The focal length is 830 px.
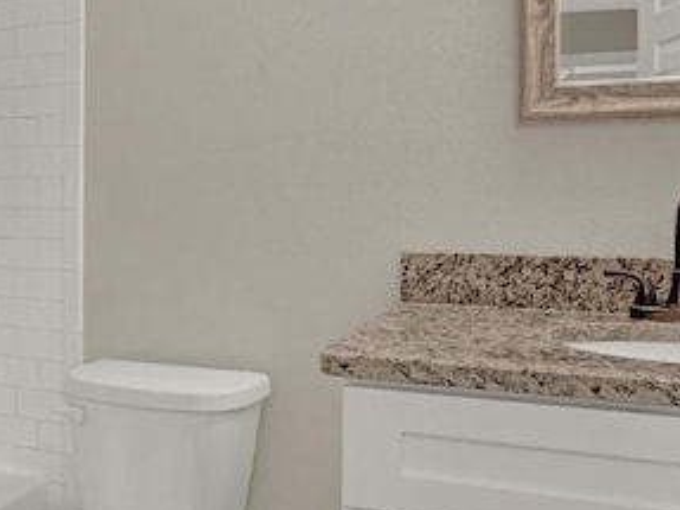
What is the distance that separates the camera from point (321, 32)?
69.9 inches

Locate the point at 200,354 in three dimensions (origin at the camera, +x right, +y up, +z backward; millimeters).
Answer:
(-328, -229, -1910)

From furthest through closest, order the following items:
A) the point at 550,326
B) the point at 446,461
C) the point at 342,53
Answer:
the point at 342,53 → the point at 550,326 → the point at 446,461

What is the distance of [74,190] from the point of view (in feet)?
6.50

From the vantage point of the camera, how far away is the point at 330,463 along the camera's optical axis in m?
1.84

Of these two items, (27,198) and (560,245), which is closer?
(560,245)

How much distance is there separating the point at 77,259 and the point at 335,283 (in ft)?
2.19

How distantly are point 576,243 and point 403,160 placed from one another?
372 millimetres

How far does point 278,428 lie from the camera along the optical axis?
187 centimetres

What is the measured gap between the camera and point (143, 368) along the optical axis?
71.5 inches

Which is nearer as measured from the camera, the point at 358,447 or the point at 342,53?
the point at 358,447

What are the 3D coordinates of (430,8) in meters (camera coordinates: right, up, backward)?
(0.18, 0.51, -1.70)

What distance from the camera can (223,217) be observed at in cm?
187

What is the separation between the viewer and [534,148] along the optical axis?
1.67 metres

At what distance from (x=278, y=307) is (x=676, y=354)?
800mm

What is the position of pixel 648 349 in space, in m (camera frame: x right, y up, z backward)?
(0.48, -0.15, -1.39)

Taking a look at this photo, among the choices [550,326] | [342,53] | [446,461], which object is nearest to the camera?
[446,461]

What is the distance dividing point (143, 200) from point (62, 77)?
1.27 ft

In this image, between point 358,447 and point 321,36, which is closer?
point 358,447

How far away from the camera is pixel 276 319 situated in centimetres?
185

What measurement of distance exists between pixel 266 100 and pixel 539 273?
0.68 m

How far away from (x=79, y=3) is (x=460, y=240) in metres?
1.08

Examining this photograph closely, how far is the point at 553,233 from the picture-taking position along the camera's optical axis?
1.68m
